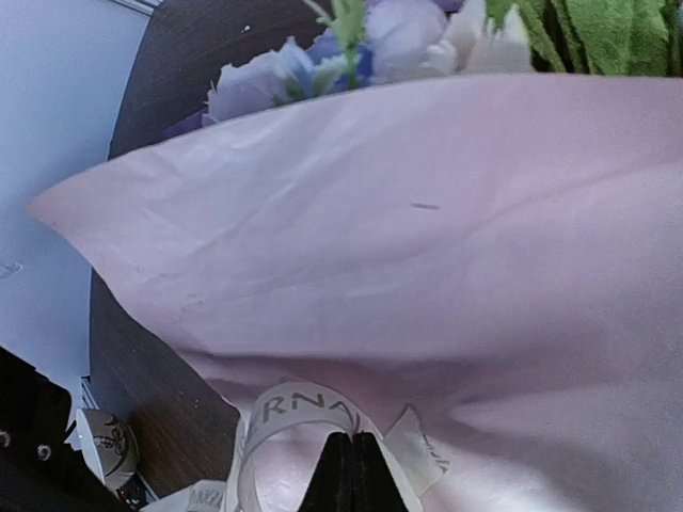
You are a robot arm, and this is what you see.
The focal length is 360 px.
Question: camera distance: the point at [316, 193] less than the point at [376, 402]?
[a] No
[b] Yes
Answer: [b]

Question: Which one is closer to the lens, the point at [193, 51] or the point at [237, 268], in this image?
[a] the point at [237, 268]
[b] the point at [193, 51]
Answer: [a]

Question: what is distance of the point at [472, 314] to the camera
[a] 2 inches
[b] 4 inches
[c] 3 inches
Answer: [c]

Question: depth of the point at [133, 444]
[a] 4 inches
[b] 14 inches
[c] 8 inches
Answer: [b]

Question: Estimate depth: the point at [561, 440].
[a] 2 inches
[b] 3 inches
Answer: [b]

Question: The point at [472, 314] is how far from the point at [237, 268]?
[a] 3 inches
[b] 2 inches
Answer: [b]

